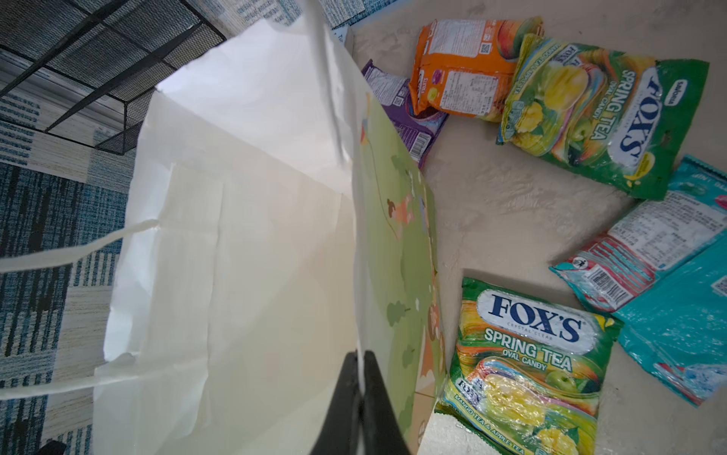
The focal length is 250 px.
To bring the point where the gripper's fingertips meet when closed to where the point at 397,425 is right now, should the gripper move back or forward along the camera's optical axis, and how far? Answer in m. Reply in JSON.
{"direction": "back", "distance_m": 0.031}

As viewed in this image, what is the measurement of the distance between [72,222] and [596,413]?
2.921 feet

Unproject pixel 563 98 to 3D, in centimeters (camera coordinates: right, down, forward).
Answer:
(20.5, -11.9, 25.6)

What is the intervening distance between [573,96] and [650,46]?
113 mm

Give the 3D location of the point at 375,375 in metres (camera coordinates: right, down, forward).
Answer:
(0.005, 0.044, 0.079)

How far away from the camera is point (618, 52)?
26.5cm

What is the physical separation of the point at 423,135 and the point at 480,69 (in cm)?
9.6

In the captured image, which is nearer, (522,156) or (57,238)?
(522,156)

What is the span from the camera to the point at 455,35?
32.3cm

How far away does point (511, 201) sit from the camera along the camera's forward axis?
0.985 feet

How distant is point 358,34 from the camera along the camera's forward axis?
1.451 ft

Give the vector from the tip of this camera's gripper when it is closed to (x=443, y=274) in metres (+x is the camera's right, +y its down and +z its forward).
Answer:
(0.105, 0.007, 0.223)

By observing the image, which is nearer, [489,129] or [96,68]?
[489,129]

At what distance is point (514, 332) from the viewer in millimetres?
253

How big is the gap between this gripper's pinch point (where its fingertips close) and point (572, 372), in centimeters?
24.5

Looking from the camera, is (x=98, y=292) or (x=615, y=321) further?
(x=98, y=292)

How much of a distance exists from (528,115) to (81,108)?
2.475ft

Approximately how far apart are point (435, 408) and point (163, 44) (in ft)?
2.262

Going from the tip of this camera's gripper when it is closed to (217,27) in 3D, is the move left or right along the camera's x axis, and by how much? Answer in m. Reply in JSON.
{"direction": "left", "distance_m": 0.256}

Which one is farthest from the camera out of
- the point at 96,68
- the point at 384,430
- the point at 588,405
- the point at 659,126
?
the point at 96,68

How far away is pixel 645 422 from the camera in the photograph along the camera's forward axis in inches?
8.90

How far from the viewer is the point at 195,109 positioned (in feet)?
0.445

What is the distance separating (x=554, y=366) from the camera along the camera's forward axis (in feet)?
0.768

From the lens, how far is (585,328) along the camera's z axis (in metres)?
0.233

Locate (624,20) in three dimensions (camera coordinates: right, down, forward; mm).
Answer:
(296, -212, 284)

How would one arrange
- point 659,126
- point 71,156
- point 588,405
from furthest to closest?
1. point 71,156
2. point 659,126
3. point 588,405

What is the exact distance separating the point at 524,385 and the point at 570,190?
195 mm
